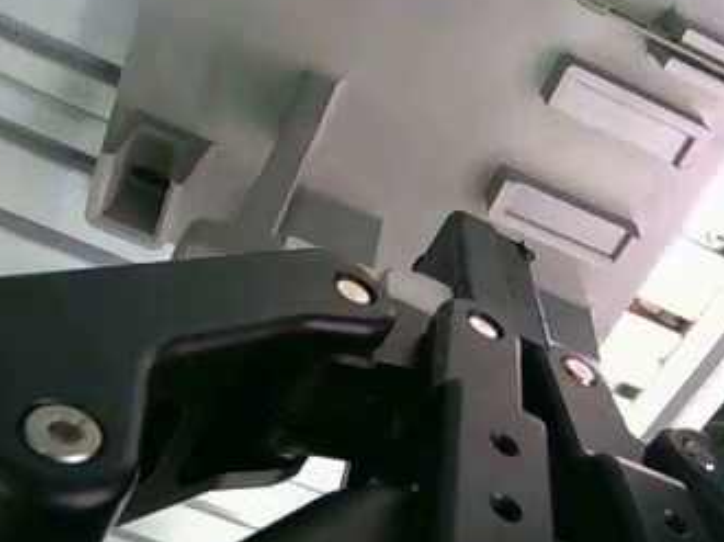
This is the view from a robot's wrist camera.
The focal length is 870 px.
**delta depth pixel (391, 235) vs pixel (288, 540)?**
It's 268 mm farther away.

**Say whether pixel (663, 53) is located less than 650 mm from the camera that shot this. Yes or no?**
Yes.

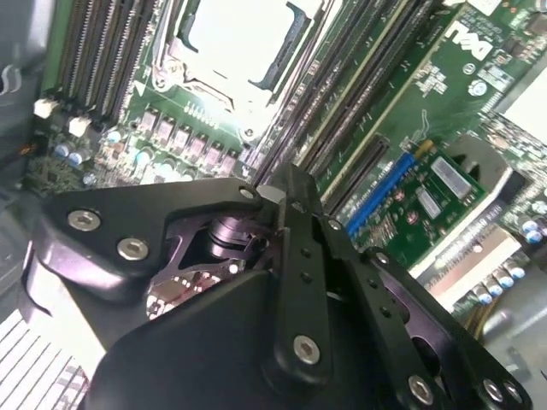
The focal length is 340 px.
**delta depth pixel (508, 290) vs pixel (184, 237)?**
It's 133 mm farther away.

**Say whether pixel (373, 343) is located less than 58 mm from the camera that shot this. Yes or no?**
No.

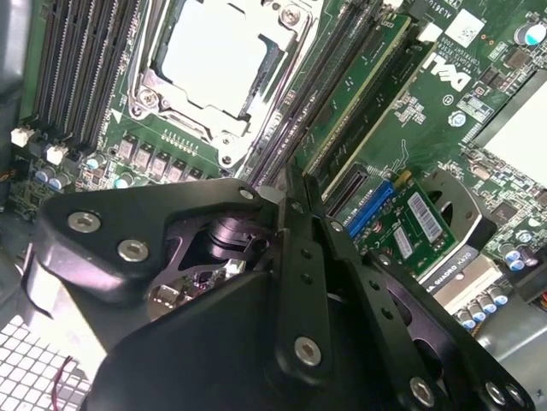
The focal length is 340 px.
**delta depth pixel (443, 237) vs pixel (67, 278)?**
It's 64 mm farther away.

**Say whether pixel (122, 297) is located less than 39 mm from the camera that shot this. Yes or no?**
No.

